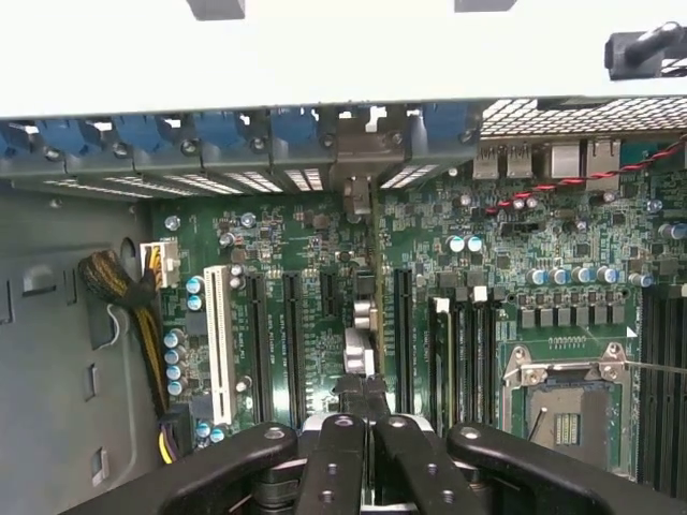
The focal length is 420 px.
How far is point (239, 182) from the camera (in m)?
0.170
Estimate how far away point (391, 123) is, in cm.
12.1
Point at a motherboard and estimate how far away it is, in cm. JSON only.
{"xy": [499, 315], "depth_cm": 24.0}
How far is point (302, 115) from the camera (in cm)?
11.0
